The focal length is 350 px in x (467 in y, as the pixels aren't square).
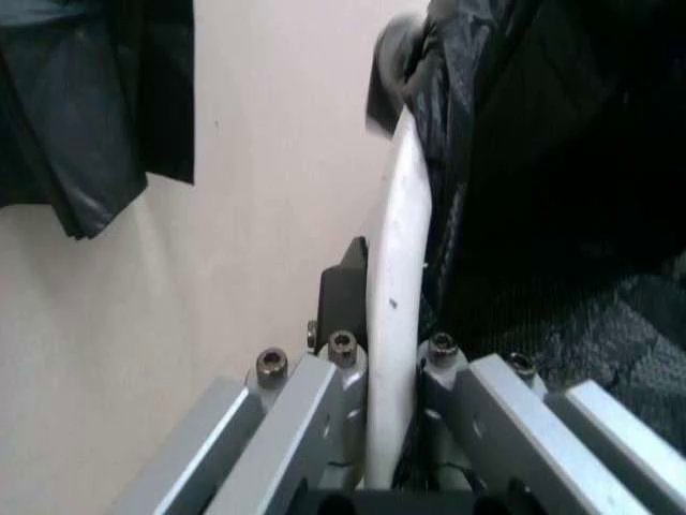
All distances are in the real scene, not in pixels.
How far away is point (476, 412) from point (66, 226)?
1.068 feet

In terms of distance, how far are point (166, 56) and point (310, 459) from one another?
13.68 inches

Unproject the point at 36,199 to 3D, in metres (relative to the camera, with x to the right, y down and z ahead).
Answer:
(-0.276, -0.041, 0.311)

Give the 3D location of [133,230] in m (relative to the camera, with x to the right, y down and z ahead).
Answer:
(-0.239, -0.025, 0.397)

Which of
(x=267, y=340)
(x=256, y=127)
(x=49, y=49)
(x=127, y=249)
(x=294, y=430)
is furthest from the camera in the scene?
(x=267, y=340)

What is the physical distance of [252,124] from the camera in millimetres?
503

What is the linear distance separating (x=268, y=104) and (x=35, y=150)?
312 mm

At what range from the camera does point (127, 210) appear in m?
0.39

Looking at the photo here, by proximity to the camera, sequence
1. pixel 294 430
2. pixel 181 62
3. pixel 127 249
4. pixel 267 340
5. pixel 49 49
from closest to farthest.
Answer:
pixel 294 430 → pixel 49 49 → pixel 181 62 → pixel 127 249 → pixel 267 340

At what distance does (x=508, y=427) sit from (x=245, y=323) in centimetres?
55.0

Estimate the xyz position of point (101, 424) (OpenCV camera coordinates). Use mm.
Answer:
(-286, 148, 409)

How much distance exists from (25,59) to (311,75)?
0.40 m

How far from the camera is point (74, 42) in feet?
0.88

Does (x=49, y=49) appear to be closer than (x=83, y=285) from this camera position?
Yes

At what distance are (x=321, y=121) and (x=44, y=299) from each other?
0.45 metres

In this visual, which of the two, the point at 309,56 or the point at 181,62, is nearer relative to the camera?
the point at 181,62

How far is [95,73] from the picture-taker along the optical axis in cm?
28.6

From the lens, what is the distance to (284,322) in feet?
2.19

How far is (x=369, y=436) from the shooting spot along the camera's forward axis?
0.297 feet

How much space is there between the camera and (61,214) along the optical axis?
27.3cm

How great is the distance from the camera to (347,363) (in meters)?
0.09

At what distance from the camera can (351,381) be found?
0.282 ft
